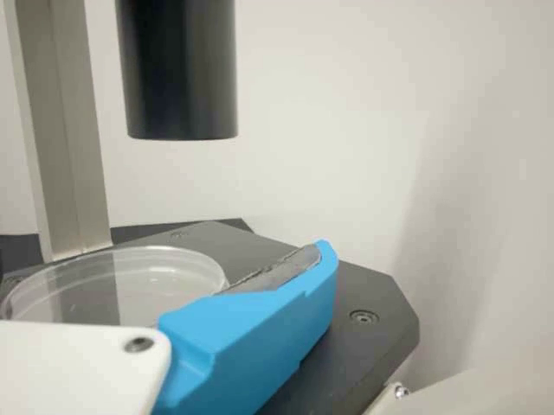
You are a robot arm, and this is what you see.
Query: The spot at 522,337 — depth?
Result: about 56.8 cm
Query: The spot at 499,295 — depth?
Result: about 58.2 cm
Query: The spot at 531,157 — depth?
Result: about 53.9 cm
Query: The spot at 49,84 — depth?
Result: about 22.7 cm
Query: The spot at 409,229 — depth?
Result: about 61.4 cm
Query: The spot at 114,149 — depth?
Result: about 73.2 cm
